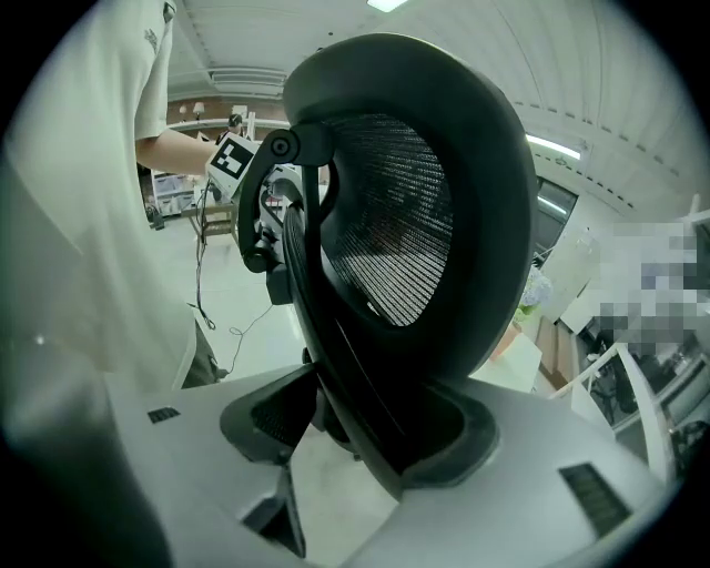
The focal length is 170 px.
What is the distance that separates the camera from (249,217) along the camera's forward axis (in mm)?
229

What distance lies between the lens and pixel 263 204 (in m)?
0.256

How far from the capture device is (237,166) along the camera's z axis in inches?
7.60
